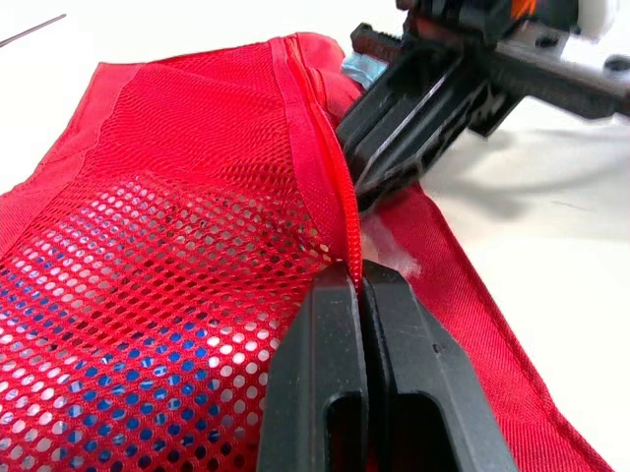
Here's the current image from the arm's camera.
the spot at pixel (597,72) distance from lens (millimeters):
104
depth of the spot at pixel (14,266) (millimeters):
124
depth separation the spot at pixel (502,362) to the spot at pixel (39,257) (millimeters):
20
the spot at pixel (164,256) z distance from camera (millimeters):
123
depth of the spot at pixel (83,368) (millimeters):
95
